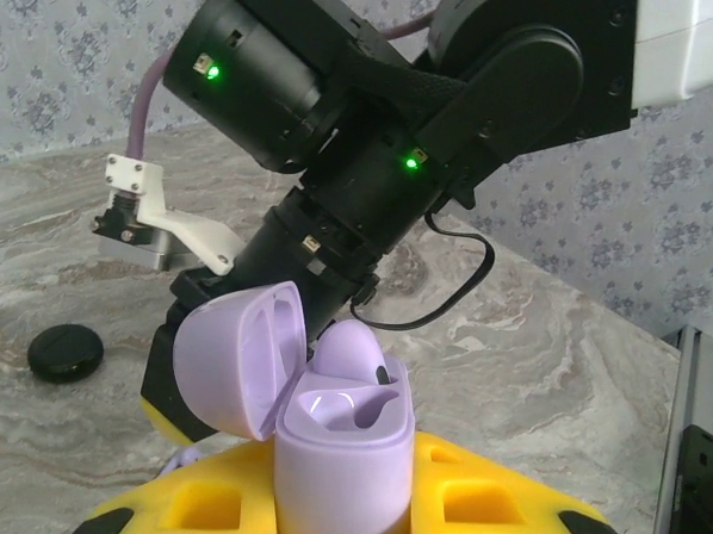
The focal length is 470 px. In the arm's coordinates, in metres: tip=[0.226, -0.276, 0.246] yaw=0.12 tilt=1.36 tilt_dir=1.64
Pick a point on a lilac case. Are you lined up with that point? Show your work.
Lilac case: at (253, 387)
Going straight down, the gripper lands at: (343, 462)
Offset right in the image ≈ -0.020 m
Offset up in the image ≈ -0.003 m
Image right, in the arm's axes = (cos(yaw), sin(yaw)) = (cos(0.12), sin(0.12)) = (0.993, 0.120)
Image up, in the arm's axes = (-sin(yaw), cos(yaw)) = (-0.120, 0.993)
Move = offset right × image right + offset up × image up = -0.020 × (0.993, 0.120) + (-0.003) × (-0.120, 0.993) = (-0.019, -0.005) m
Goal = tip + move = (0.226, -0.276) + (-0.019, -0.005) = (0.207, -0.281) m
Distance to move = √((-0.019)² + (-0.005)²) = 0.01965 m
Lined up (within 0.02 m)? 0.01965 < 0.02, so yes
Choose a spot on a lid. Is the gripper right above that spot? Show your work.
Lid: at (240, 346)
Going straight down, the gripper lands at: (343, 462)
Offset right in the image ≈ -0.023 m
Offset up in the image ≈ -0.001 m
Image right, in the arm's axes = (cos(yaw), sin(yaw)) = (cos(0.12), sin(0.12)) = (0.993, 0.120)
Image up, in the arm's axes = (-sin(yaw), cos(yaw)) = (-0.120, 0.993)
Move = offset right × image right + offset up × image up = -0.023 × (0.993, 0.120) + (-0.001) × (-0.120, 0.993) = (-0.023, -0.004) m
Goal = tip + move = (0.226, -0.276) + (-0.023, -0.004) = (0.203, -0.280) m
Distance to move = √((-0.023)² + (-0.004)²) = 0.023 m
Lined up (within 0.02 m)? 0.023 ≥ 0.02, so no
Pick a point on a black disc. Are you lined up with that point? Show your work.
Black disc: at (64, 354)
Going straight down, the gripper lands at: (343, 462)
Offset right in the image ≈ -0.154 m
Offset up in the image ≈ 0.181 m
Image right, in the arm's axes = (cos(yaw), sin(yaw)) = (cos(0.12), sin(0.12)) = (0.993, 0.120)
Image up, in the arm's axes = (-sin(yaw), cos(yaw)) = (-0.120, 0.993)
Move = offset right × image right + offset up × image up = -0.154 × (0.993, 0.120) + 0.181 × (-0.120, 0.993) = (-0.175, 0.161) m
Goal = tip + move = (0.226, -0.276) + (-0.175, 0.161) = (0.051, -0.115) m
Distance to move = √((-0.175)² + 0.161²) = 0.238 m
Lined up (within 0.02 m)? 0.238 ≥ 0.02, so no
